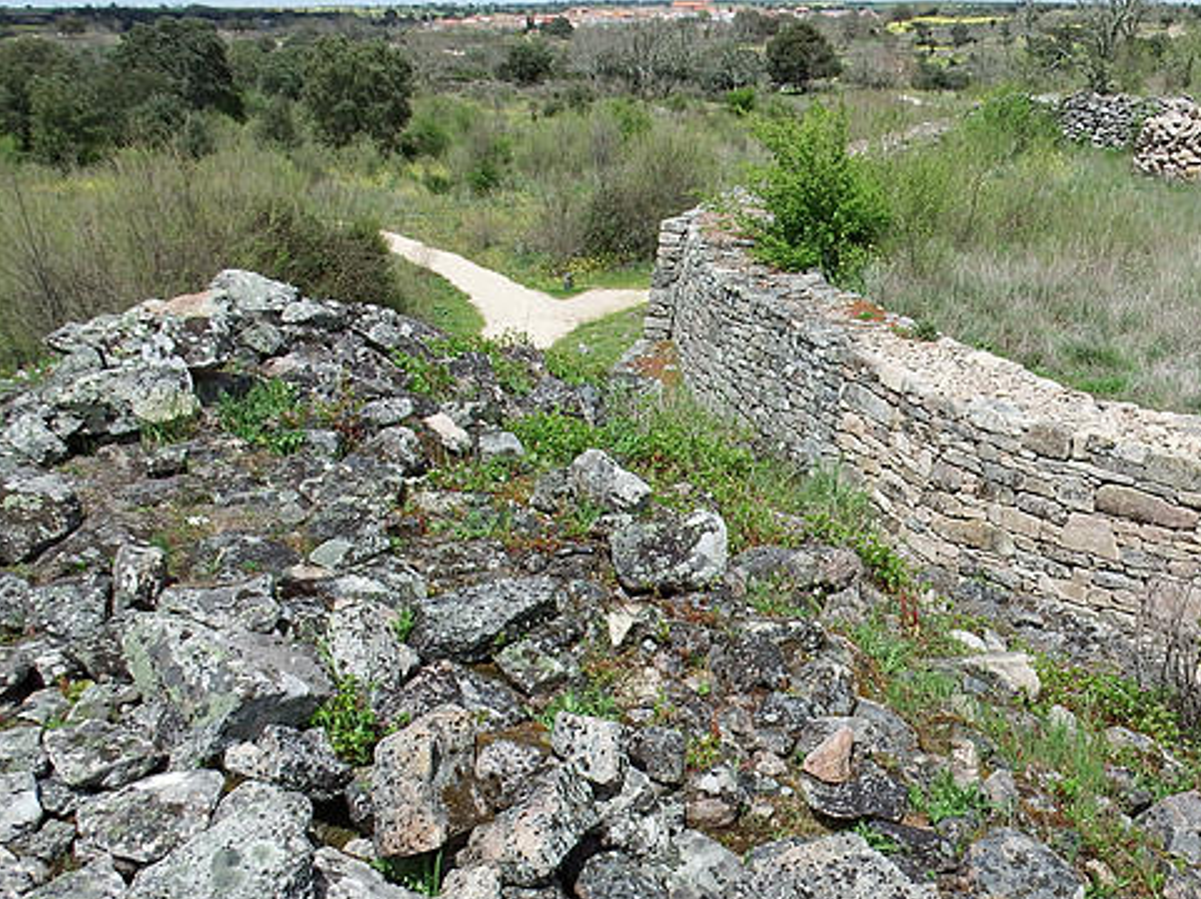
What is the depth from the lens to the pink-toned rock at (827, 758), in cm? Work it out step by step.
Edges: (839, 727), (839, 784)
Real size across the view ≈ 21.0 cm
Apparent size = 784 − 727 = 57 px
Focal length ≈ 1110 px
Distance = focal length × real size / apparent size = 1110 × 21.0 / 57 = 408.9 cm
